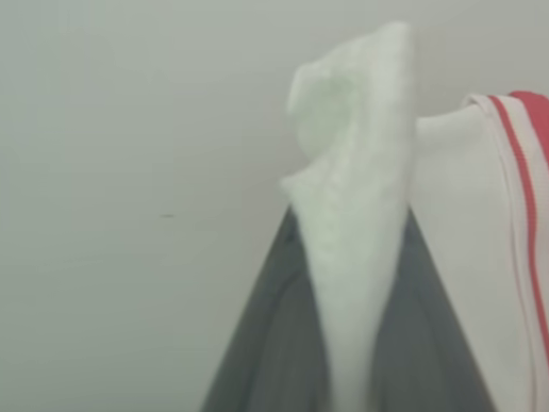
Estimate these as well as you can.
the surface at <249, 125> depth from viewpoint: 37.7 centimetres
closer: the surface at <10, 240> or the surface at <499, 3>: the surface at <499, 3>
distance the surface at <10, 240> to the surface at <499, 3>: 40.4 centimetres
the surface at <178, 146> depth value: 39.2 centimetres
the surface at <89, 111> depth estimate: 38.1 centimetres
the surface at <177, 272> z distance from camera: 45.8 centimetres
